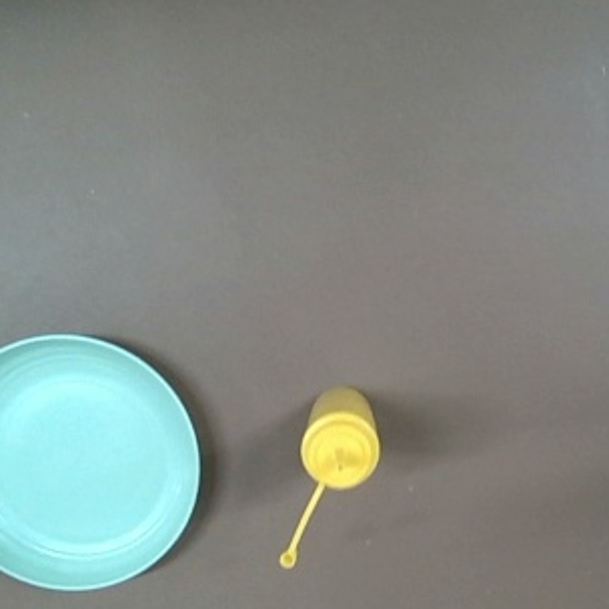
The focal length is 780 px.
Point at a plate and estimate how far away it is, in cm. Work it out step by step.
Pixel: (65, 443)
Opposite edges: (67, 335), (67, 589)
Apparent size = 589 - 335 = 254 px
Real size ≈ 19.8 cm
Distance = focal length · real size / apparent size = 780 · 19.8 / 254 = 60.8 cm
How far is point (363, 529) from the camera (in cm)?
62.9
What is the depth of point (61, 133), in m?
0.576
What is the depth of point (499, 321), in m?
0.609
